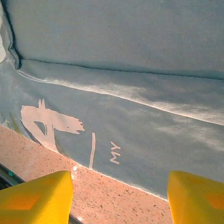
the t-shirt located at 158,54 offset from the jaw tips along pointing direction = 9.6 cm
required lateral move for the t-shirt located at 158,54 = right
